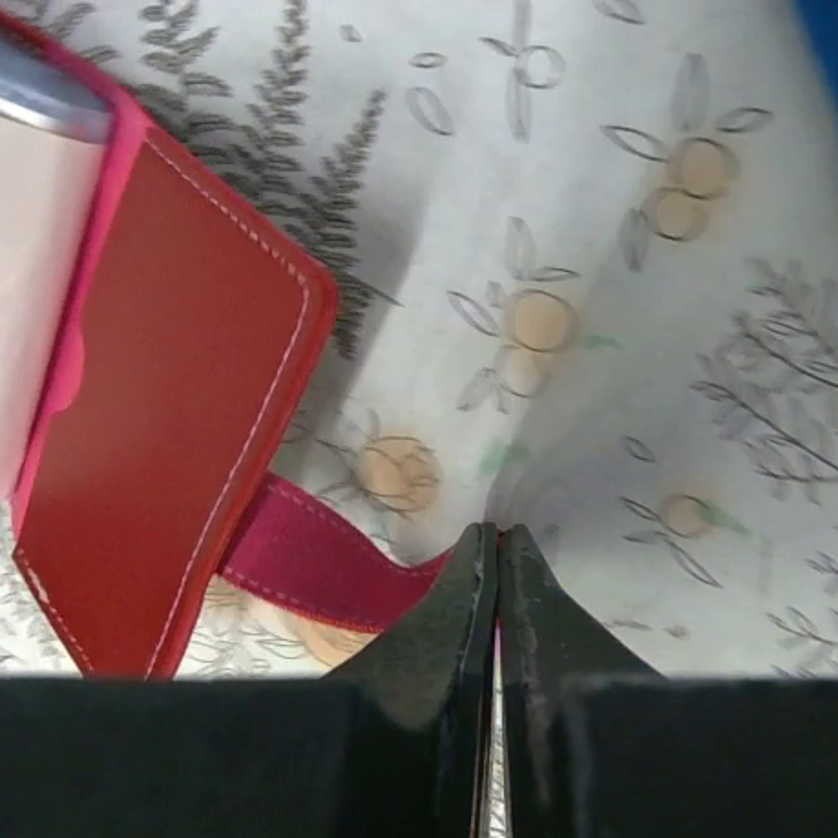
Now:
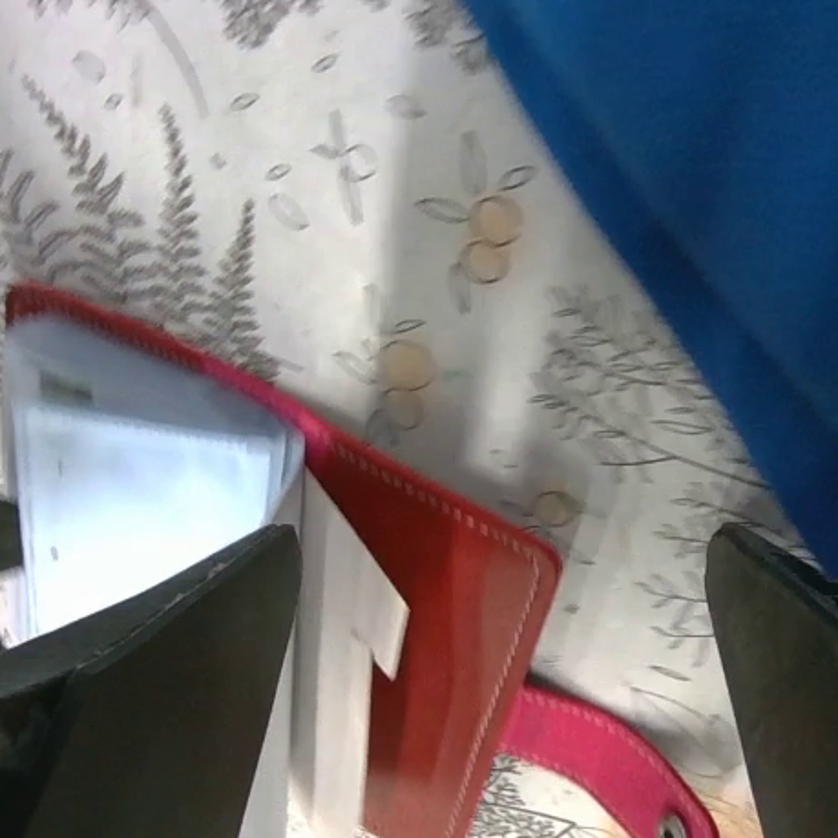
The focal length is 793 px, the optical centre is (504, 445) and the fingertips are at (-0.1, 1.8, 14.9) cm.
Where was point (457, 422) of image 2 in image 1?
[588, 397]
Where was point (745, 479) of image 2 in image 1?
out of view
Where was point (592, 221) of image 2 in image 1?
out of view
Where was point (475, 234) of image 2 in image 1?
[671, 179]
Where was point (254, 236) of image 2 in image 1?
[377, 134]
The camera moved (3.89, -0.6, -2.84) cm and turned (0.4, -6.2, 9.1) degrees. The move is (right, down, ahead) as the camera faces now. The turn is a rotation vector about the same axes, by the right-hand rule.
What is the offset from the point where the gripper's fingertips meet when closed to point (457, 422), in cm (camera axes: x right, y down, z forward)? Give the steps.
Match in image 1: (588, 397)
Lens distortion: small
Corrected for the turn = (588, 397) rotated by (-0.4, 6.2, -9.1) degrees = (667, 382)
Disparity in x = 667 - 457 = 210 px
Pixels from centre = 667 - 504 = 163 px
Depth = (focal length · move right - pixels from centre · move ahead) / disparity = (793 · 3.89 - 163 · (-2.84)) / 210 = (3084.77 - (-462.92)) / 210 = 3547.69 / 210 = 16.9 cm
Right of the camera = (x - centre x) · depth / focal length = (457 - 504) · 16.9 / 793 = -1.0 cm
Down from the camera = (y - centre y) · depth / focal length = (422 - 445) · 16.9 / 793 = -0.5 cm
Offset = (right, down, depth) - fingertips = (-1.0, -0.5, 16.9) - (-0.1, 1.8, 14.9) = (-0.9, -2.3, 2.0) cm
Would closing now pinch that exact spot? no
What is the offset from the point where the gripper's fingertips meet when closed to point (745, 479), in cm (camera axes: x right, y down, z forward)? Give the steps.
Match in image 1: out of view, so can't triangulate
Estimated depth ≈ 14.6 cm
Right of the camera = (x - centre x) · depth / focal length = (745 - 504) · 14.6 / 793 = 4.4 cm
Down from the camera = (y - centre y) · depth / focal length = (479 - 445) · 14.6 / 793 = 0.6 cm
Offset = (right, down, depth) - fingertips = (4.4, 0.6, 14.6) - (-0.1, 1.8, 14.9) = (4.5, -1.2, -0.3) cm
Would closing now pinch that exact spot? maybe
